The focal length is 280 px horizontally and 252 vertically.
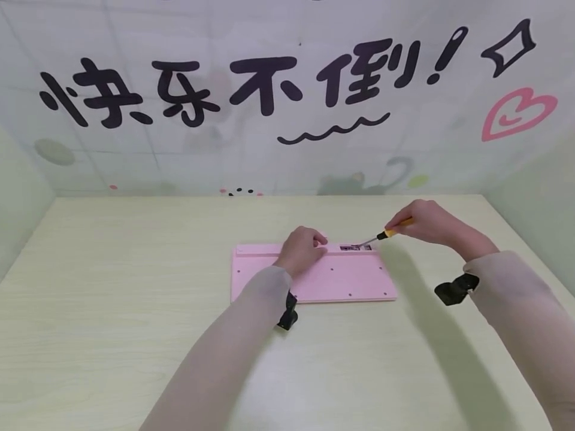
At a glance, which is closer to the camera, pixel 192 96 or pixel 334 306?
pixel 192 96

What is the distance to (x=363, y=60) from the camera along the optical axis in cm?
39.8

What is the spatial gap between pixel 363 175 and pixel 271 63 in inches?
12.73

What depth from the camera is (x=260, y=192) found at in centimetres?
62.8

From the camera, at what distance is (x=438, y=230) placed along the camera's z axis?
1.267 feet

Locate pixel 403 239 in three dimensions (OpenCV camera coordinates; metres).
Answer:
(0.222, 0.051, 0.555)

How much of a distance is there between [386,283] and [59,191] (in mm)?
680

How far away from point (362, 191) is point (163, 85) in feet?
1.500

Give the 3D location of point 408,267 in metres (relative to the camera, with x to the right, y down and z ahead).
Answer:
(0.218, 0.104, 0.522)

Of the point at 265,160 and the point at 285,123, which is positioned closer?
the point at 285,123

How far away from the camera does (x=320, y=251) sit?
49.2 centimetres

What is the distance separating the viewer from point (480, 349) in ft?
1.462

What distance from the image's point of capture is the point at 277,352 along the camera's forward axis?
1.344 ft

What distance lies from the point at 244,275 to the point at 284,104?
0.319m

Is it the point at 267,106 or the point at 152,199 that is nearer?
the point at 267,106

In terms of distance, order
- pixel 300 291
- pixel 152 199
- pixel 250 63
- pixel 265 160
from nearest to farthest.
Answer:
pixel 250 63 → pixel 300 291 → pixel 265 160 → pixel 152 199

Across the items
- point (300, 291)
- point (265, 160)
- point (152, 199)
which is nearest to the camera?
point (300, 291)

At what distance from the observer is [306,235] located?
0.461m

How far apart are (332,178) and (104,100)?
0.439 meters

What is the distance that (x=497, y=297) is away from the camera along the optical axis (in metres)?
0.321

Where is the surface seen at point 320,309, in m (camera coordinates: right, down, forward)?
(0.053, 0.171, 0.463)

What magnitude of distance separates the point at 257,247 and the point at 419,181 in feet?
1.319

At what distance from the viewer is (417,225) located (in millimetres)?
406
